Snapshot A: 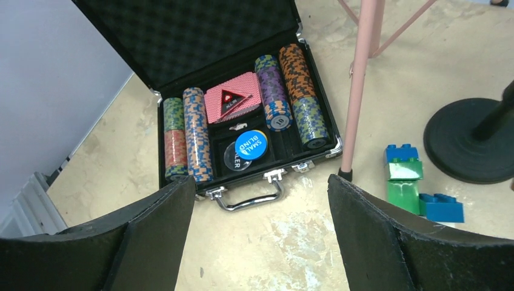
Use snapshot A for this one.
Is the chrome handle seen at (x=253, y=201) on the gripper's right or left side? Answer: Left.
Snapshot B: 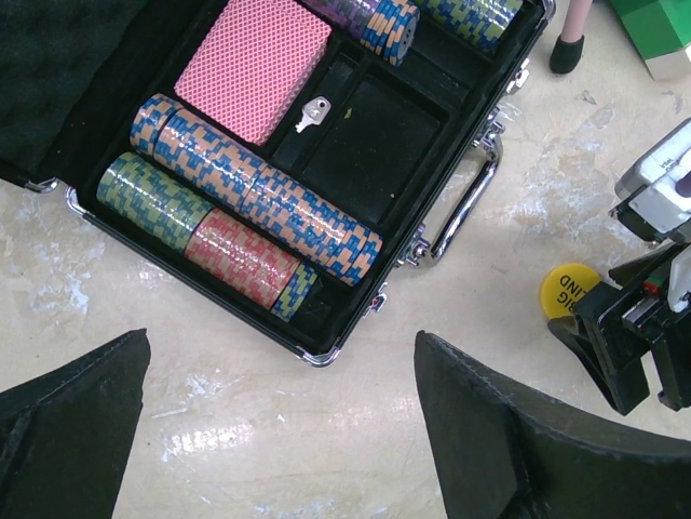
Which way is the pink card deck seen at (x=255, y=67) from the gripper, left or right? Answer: Left.
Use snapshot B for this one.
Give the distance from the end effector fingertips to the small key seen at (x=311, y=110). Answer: 0.228 m.
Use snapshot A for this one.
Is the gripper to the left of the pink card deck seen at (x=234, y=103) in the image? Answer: No.
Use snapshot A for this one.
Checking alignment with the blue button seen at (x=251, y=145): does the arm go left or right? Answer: Left.
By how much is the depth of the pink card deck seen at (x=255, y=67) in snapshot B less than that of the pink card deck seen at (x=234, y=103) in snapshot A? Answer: 0.132 m.
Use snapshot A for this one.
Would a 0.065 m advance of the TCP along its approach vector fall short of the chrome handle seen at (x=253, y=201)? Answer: Yes.
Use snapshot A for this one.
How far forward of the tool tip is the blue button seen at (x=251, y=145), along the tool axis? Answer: 0.204 m.
